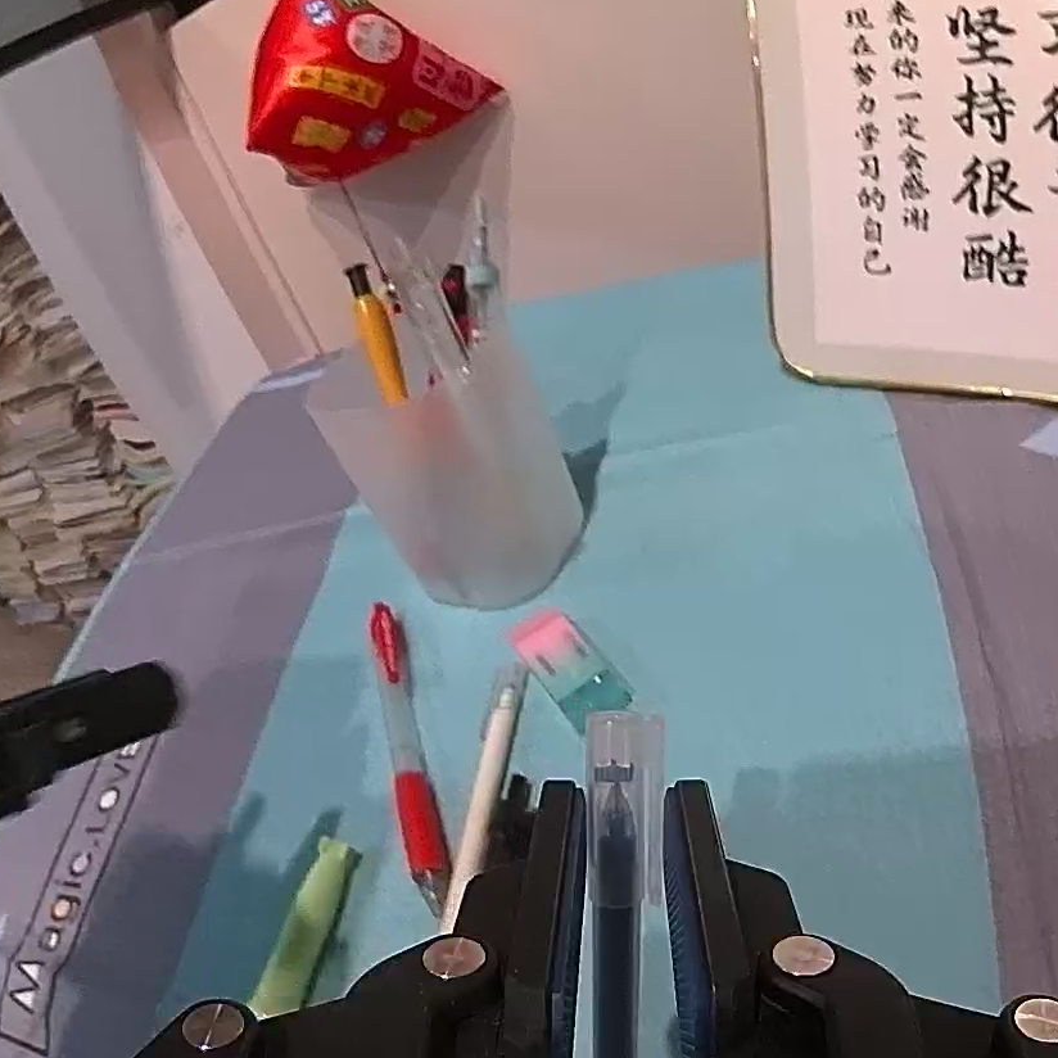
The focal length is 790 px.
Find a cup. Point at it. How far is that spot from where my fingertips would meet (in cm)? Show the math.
Where the fingertips would meet: at (628, 817), depth: about 12.9 cm
Cup: at (460, 473), depth: about 25.0 cm
Forward = object depth - fingertip depth = 25.0 - 12.9 = 12.1 cm
Right of the fingertips: about -5.3 cm
Down from the fingertips: about -7.7 cm
Total distance = sqrt(forward^2 + right^2 + down^2) = sqrt(12.1^2 + (-5.3)^2 + (-7.7)^2) = 15.3 cm
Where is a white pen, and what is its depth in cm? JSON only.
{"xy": [510, 682], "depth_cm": 26.6}
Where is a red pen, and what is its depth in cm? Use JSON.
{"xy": [424, 844], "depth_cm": 22.3}
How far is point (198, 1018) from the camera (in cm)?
6.4
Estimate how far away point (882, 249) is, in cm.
29.2
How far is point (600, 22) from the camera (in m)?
0.491
